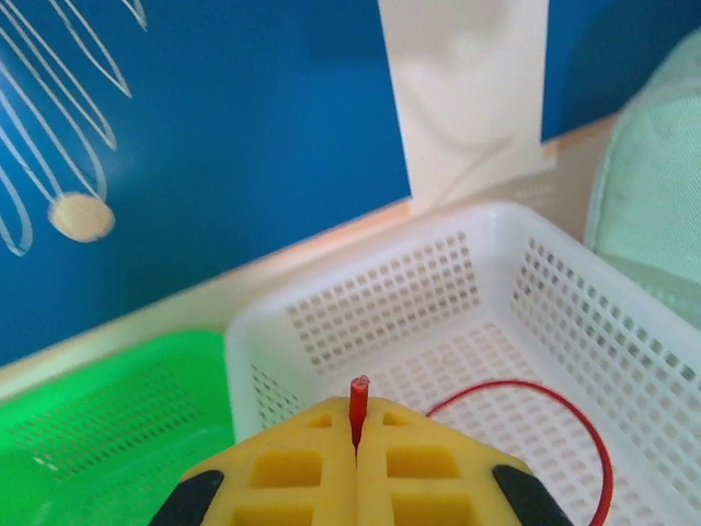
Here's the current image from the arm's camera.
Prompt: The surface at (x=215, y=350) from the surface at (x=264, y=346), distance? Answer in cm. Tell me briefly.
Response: ~3.8 cm

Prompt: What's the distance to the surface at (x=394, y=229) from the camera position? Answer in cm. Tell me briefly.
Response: The depth is 37.4 cm.

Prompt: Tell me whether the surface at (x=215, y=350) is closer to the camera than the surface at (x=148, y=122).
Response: no

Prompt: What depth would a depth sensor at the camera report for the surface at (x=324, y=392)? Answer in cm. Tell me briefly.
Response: Roughly 38.3 cm.

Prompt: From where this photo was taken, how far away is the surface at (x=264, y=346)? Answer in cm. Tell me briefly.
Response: Around 33.9 cm.

